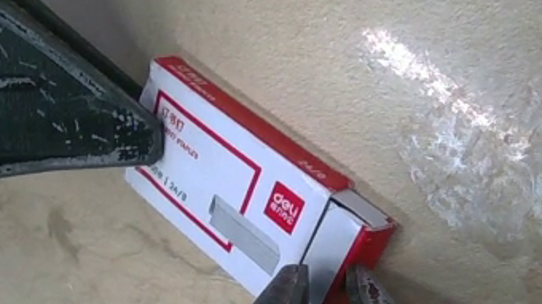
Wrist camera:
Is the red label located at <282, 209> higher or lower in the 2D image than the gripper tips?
higher

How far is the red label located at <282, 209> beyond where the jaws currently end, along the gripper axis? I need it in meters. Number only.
0.015

